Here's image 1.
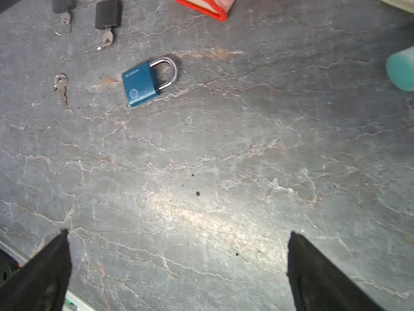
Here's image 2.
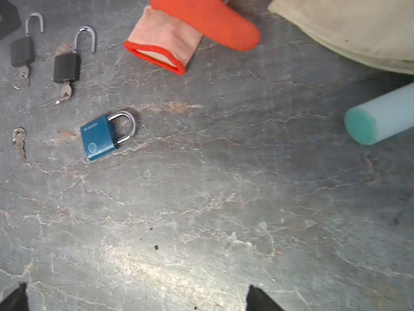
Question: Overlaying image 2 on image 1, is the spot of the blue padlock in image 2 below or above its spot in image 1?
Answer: below

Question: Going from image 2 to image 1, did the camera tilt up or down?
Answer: down

